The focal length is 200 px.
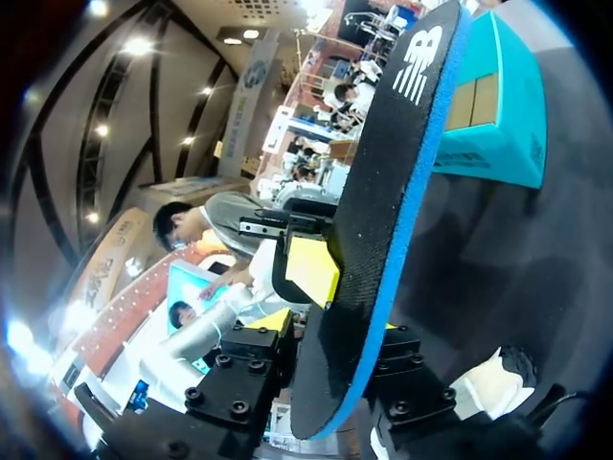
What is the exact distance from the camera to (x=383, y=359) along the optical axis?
2.76 inches

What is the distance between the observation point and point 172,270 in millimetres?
1211

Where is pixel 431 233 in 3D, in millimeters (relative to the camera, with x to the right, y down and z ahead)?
(253, -6, 411)

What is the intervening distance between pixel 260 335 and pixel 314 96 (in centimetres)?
665.0

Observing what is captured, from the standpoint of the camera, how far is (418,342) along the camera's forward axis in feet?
0.239

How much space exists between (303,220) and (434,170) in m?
0.416

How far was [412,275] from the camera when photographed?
1.430 ft

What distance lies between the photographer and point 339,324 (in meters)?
0.074

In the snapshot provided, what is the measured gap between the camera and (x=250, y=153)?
243.31 inches

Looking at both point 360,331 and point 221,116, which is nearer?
point 360,331

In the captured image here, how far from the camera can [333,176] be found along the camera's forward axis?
1.279m

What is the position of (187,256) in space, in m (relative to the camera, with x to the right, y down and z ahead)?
(-3.010, 0.465, 3.824)

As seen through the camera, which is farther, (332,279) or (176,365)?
(176,365)

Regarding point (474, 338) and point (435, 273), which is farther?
point (435, 273)

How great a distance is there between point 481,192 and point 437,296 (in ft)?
0.713

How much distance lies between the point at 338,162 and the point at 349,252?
134.4cm

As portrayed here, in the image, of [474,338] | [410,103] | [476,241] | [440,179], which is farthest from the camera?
[440,179]

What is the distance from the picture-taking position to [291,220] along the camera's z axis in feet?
0.560

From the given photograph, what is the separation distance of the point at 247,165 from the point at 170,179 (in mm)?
2734

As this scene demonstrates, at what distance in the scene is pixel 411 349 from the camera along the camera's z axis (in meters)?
0.073

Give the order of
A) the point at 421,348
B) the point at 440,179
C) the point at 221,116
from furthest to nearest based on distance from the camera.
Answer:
1. the point at 221,116
2. the point at 440,179
3. the point at 421,348

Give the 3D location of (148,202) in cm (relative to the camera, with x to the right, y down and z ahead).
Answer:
(-451.8, -87.1, 382.5)

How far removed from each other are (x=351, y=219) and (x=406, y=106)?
0.051 meters
